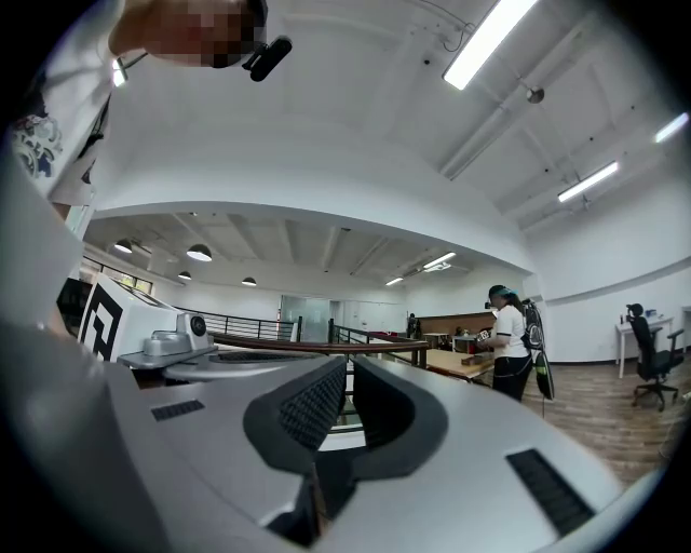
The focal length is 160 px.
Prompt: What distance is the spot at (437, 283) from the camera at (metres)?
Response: 5.86

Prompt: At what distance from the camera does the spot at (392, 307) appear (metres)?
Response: 7.12

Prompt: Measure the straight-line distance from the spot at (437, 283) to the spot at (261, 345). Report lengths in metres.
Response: 6.29

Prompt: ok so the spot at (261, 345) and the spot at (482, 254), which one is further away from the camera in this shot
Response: spot at (482, 254)

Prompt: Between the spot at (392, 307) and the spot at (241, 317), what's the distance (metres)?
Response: 6.63

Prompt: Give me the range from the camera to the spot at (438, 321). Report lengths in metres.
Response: 5.59

